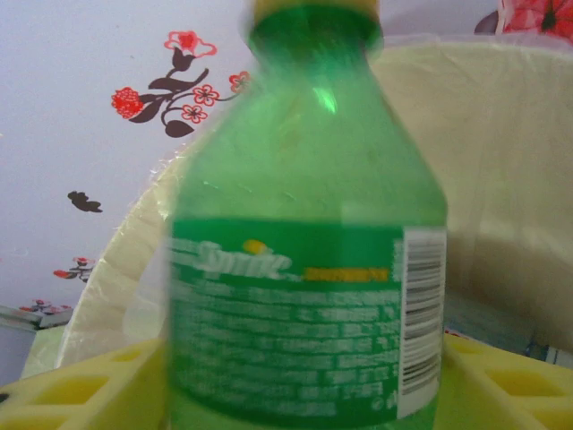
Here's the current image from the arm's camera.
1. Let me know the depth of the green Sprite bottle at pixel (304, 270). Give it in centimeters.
6.4 cm
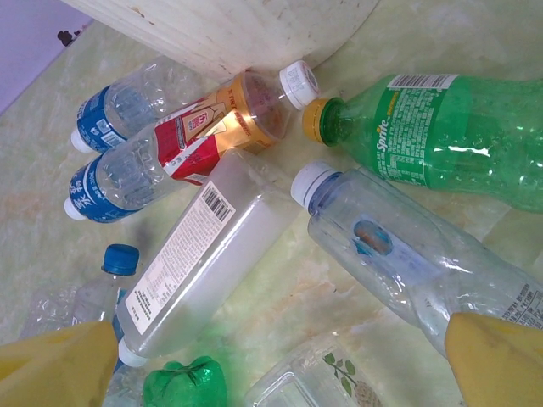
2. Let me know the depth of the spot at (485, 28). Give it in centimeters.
20.1 cm
